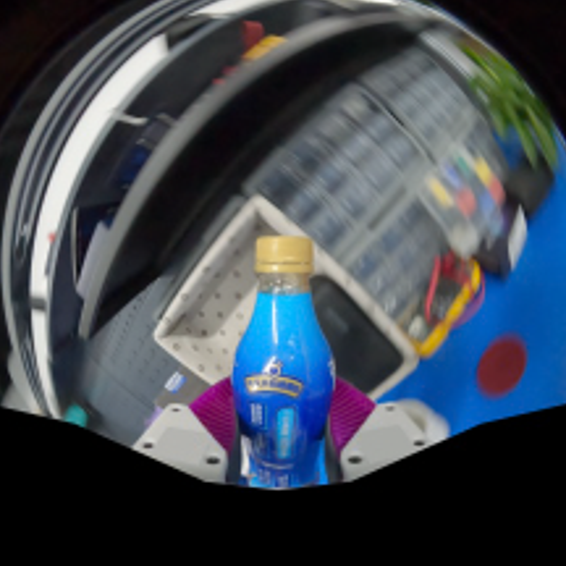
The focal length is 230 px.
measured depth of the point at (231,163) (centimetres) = 38.3
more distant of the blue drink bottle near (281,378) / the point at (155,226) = point at (155,226)
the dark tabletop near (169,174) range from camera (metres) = 0.196
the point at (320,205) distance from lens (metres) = 0.333
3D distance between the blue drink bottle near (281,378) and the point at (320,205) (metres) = 0.295
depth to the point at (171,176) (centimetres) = 20.7
